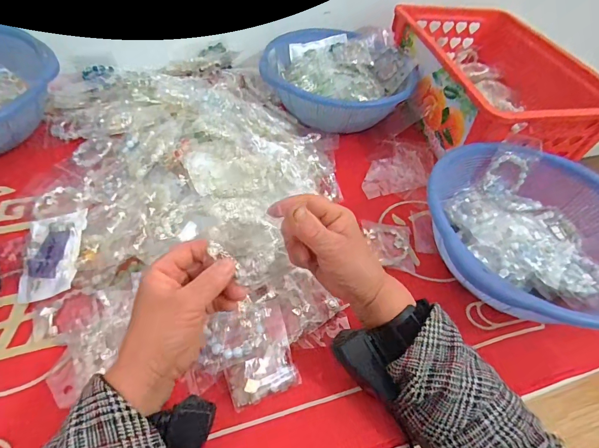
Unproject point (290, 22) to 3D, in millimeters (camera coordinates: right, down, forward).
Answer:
(-21, -488, 834)

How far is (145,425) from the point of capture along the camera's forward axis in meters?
0.236

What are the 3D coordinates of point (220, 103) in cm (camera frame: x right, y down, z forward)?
(-12.5, -18.9, 54.2)

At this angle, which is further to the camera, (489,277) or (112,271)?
(112,271)

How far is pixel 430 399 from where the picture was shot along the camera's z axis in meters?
0.287

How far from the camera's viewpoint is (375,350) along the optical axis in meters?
0.308

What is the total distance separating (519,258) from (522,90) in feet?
1.383

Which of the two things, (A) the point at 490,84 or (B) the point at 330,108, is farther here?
(A) the point at 490,84

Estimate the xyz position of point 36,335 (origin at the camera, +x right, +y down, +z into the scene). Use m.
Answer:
(-0.262, 0.111, 0.345)

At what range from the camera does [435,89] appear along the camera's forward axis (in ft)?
1.830

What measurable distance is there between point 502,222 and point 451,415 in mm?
251

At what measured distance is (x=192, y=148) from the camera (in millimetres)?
477

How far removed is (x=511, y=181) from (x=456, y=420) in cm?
34.6

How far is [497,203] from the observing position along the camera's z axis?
0.455 metres

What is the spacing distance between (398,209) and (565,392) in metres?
1.319

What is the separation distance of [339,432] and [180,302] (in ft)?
0.764

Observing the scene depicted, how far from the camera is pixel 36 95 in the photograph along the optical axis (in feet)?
1.507

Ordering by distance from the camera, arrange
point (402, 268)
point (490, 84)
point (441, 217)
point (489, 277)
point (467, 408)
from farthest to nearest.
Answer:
point (490, 84) > point (402, 268) > point (441, 217) > point (489, 277) > point (467, 408)

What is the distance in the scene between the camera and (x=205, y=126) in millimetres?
468

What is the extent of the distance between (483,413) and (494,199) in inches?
10.99

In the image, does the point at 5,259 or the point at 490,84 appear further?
the point at 490,84

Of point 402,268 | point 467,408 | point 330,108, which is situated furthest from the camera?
point 330,108

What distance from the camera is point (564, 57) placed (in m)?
0.565
